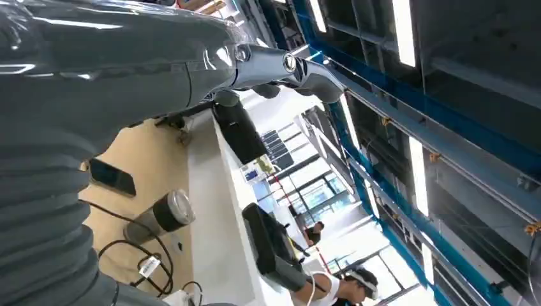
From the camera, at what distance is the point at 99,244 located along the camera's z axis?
0.53 meters

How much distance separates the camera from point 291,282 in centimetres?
54.4

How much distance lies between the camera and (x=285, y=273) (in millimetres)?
526
